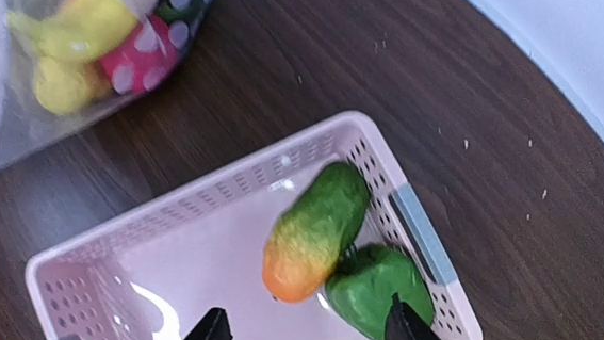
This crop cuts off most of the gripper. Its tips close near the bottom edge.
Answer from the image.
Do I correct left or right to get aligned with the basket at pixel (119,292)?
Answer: left
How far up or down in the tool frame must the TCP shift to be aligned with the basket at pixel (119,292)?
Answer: down: 16.3 cm
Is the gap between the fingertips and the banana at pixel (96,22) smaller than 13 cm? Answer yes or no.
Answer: no
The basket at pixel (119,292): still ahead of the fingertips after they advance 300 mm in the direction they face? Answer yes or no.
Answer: no
